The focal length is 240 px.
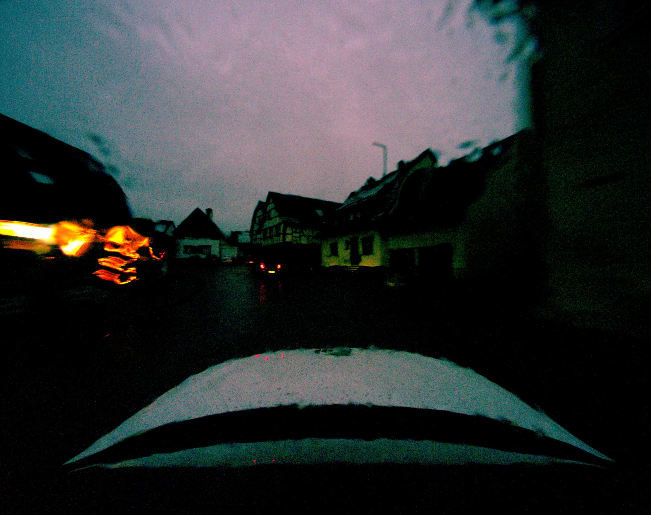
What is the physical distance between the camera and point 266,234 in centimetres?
3092

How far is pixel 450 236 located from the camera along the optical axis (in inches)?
473

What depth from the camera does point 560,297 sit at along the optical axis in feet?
12.9

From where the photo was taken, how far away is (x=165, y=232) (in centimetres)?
1419

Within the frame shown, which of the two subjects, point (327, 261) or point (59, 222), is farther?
point (327, 261)

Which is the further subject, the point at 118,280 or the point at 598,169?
the point at 118,280

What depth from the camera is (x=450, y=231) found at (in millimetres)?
12001

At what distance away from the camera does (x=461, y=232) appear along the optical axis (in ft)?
37.6

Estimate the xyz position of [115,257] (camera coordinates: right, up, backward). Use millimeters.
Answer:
(-9462, -57, -10719)

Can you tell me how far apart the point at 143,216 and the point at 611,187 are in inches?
744

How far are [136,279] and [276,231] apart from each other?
18556mm

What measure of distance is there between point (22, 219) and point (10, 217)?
0.20 meters

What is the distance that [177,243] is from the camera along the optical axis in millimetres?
14803

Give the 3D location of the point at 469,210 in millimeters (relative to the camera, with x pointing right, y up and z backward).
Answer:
(6461, 2107, -11325)

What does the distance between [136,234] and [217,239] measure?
31957 millimetres

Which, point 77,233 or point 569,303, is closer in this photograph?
point 569,303

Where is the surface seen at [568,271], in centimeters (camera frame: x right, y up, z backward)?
(374, -23, -382)

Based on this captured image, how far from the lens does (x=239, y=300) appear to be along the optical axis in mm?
9221

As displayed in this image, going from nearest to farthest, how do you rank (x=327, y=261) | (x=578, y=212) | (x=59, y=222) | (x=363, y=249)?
(x=578, y=212), (x=59, y=222), (x=363, y=249), (x=327, y=261)

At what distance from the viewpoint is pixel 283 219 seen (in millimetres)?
26033

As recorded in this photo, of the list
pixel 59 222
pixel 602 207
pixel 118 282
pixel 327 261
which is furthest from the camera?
pixel 327 261

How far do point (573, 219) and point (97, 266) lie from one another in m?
11.8

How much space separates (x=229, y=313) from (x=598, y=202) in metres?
7.99
